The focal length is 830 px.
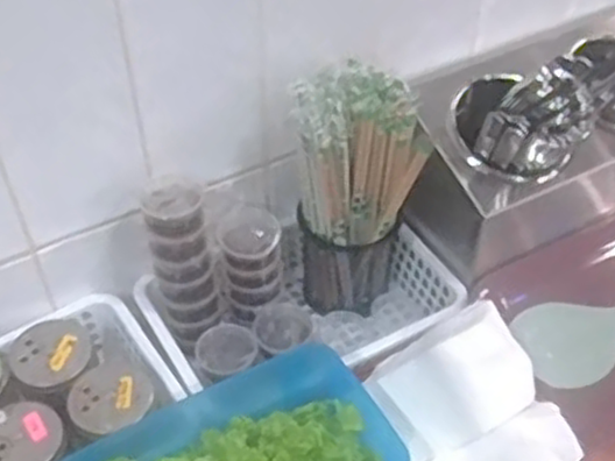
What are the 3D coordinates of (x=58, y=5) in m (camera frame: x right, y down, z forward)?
(-0.156, -0.140, 0.537)

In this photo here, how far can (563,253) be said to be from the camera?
0.893 m

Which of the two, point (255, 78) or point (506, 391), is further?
point (255, 78)

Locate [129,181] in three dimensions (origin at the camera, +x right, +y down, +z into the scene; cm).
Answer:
(-13.6, -3.7, 64.5)

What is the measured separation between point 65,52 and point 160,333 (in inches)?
9.24

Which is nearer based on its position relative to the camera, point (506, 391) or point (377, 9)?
point (506, 391)

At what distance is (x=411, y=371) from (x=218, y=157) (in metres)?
0.229

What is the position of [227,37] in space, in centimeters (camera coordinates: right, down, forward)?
(-5.7, -13.7, 61.3)

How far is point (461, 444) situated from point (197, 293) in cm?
24.8

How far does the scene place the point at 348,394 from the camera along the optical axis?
0.579 m

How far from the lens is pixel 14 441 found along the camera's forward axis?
57.9 centimetres

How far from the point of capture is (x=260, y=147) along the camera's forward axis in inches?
26.86

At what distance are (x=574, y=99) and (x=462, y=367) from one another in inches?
8.40

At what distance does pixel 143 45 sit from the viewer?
1.912 ft

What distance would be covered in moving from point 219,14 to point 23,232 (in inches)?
8.45

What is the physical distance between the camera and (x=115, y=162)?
63.2cm

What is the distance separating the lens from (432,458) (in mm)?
583

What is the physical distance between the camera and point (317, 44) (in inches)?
25.65

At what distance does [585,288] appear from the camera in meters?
0.911

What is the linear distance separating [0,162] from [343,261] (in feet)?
0.933
